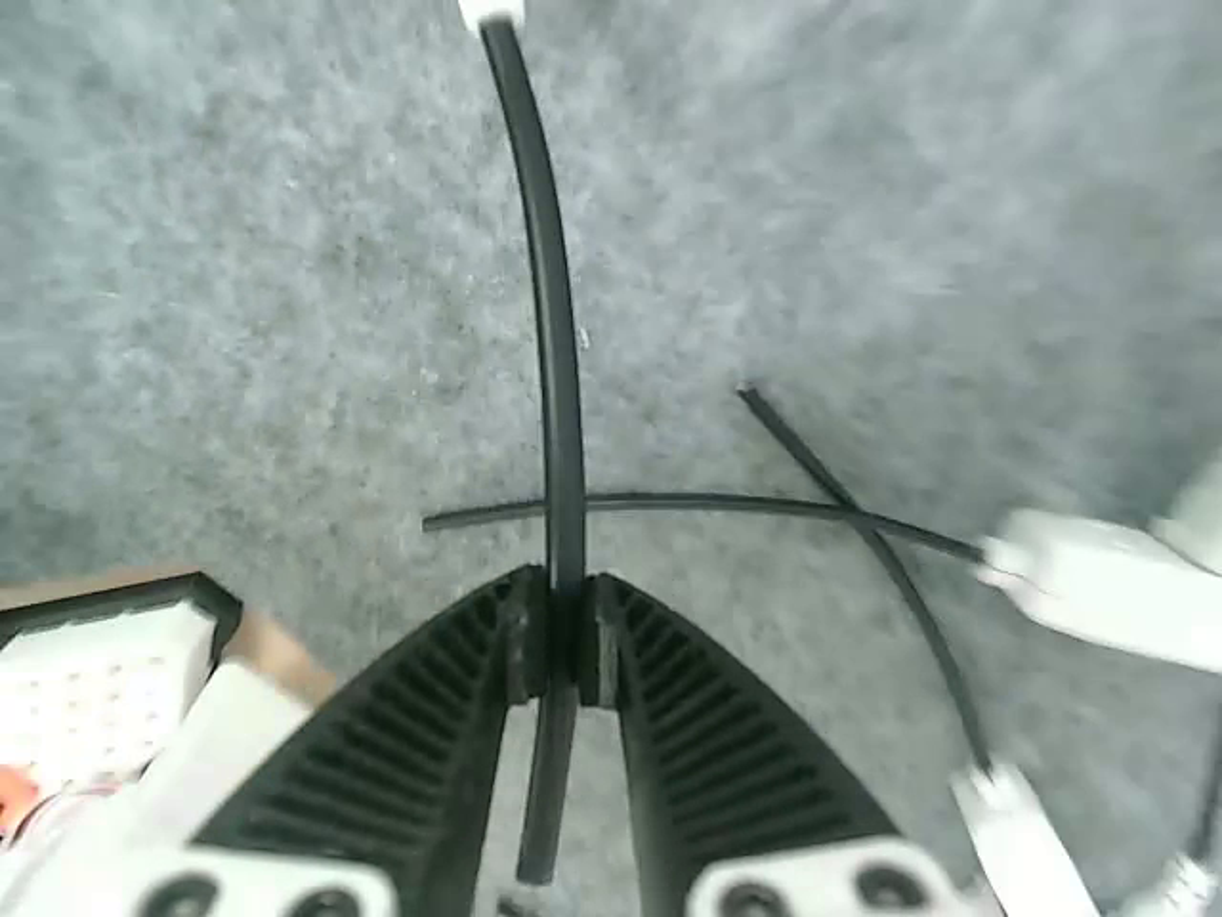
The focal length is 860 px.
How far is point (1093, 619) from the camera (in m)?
0.190
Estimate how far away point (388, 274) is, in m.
0.182
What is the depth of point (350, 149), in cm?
17.1
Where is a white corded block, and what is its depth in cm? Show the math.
Pixel: (1104, 583)
Opposite edges: (1093, 640), (1124, 528)
Span in the image = √((1124 - 1093)² + (640 - 528)²) = 116 px
True span ≈ 2.7 cm
Depth = focal length · true span / span in the image = 860 · 2.7 / 116 = 20.0 cm
